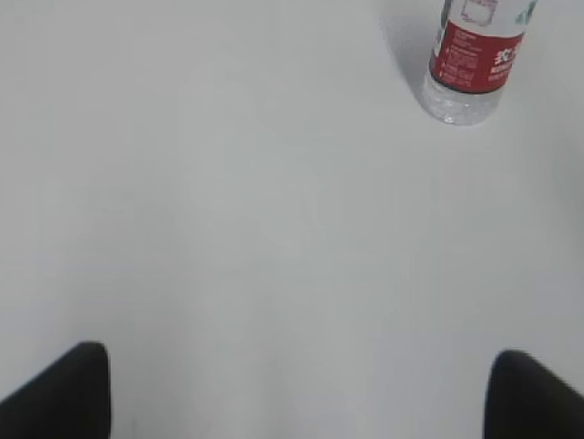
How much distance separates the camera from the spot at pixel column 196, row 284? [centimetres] It's 38.8 cm away.
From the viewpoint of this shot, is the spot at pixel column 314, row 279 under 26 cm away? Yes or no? No
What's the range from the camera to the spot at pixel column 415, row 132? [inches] Maybe 18.9 in.
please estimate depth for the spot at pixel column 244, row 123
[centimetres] It's roughly 48.2 cm from the lens.
